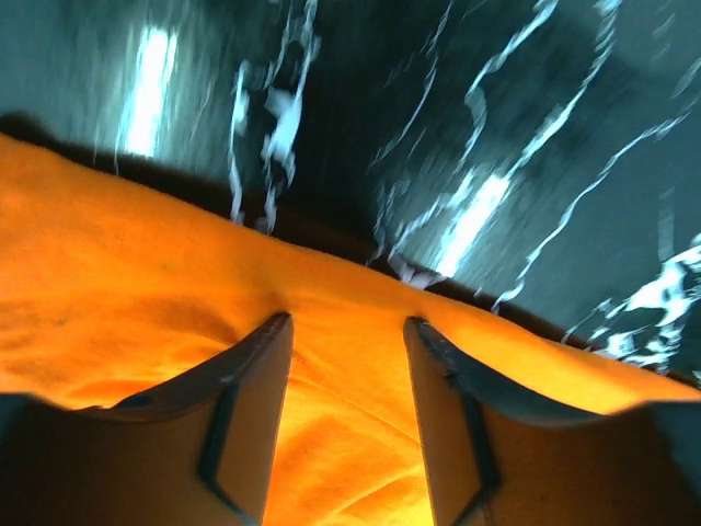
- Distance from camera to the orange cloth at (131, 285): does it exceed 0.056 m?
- yes
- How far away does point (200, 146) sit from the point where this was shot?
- approx. 0.116 m
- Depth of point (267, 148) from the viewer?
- approx. 0.119 m
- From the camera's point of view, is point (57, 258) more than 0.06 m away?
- yes
